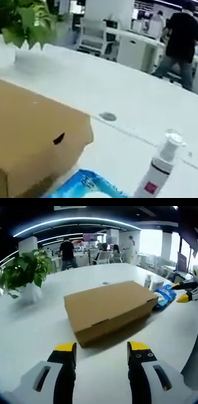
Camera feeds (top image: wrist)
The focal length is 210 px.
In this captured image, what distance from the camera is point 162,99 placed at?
2.387 feet

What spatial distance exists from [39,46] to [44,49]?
8.4cm

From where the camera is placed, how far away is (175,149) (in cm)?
22.8

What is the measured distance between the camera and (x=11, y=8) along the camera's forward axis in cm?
58.9

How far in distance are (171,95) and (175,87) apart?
154mm

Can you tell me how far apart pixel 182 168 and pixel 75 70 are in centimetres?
55.0

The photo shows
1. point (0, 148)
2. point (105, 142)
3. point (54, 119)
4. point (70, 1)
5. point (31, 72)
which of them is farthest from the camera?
point (70, 1)

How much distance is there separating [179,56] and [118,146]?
8.207ft

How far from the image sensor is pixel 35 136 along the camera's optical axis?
0.720ft

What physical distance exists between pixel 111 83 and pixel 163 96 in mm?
196

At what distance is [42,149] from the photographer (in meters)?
0.20

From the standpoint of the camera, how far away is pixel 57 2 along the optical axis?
19.339ft

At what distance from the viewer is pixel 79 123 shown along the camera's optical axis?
0.26 meters

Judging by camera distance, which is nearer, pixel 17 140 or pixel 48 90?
pixel 17 140

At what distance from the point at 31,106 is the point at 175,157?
0.636 feet

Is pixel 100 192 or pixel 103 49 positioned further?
pixel 103 49

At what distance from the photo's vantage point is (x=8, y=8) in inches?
22.86

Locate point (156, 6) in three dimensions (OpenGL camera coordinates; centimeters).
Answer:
(196.5, 294.0, -619.9)

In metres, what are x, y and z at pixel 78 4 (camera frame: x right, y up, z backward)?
(-0.418, 2.671, -5.595)

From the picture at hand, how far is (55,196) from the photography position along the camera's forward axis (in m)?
0.20

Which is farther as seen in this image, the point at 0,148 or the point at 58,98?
the point at 58,98

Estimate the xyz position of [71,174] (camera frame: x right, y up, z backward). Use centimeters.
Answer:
(-3.9, -11.2, -30.3)

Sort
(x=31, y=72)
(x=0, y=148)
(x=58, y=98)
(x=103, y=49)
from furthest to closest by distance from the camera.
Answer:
(x=103, y=49)
(x=31, y=72)
(x=58, y=98)
(x=0, y=148)
